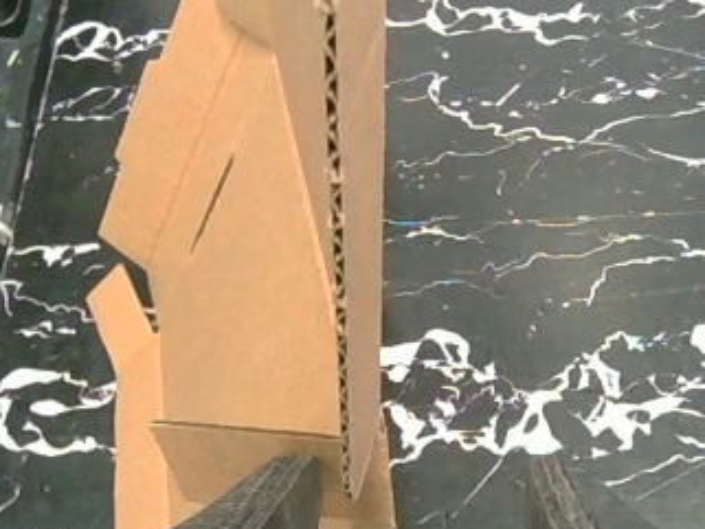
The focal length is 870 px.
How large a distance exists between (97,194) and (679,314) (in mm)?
277

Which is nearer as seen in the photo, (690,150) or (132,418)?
(132,418)

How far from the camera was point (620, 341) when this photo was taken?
0.347m

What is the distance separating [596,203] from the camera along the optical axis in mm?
385

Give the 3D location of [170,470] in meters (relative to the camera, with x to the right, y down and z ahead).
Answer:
(-0.066, 0.076, 0.320)

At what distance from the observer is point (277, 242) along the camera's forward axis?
26.6cm

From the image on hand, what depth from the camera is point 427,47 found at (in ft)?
1.481

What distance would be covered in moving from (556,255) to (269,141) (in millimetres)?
144

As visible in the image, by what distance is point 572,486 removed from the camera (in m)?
0.122

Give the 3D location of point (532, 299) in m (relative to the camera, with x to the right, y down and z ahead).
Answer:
(0.077, 0.015, 0.365)

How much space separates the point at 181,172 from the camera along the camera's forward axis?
0.368m

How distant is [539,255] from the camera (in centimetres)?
37.6

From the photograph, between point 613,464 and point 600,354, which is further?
point 600,354

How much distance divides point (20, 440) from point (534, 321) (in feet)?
0.729

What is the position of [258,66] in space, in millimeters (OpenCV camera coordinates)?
(-32, -68, 321)

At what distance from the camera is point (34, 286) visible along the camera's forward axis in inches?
16.38

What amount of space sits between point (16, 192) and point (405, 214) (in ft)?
0.646

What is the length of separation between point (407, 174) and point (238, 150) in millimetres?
113

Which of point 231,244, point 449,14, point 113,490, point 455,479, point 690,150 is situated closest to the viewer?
point 231,244

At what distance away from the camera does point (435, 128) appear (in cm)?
42.3

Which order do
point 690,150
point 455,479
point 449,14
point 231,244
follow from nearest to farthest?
point 231,244 < point 455,479 < point 690,150 < point 449,14

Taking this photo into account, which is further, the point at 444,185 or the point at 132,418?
the point at 444,185

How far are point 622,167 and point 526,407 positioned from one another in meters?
0.126
